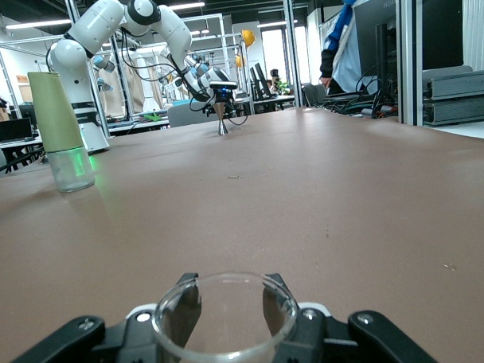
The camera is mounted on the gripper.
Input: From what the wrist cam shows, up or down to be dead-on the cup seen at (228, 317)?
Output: Down.
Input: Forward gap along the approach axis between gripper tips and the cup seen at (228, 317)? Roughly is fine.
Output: 3 cm.
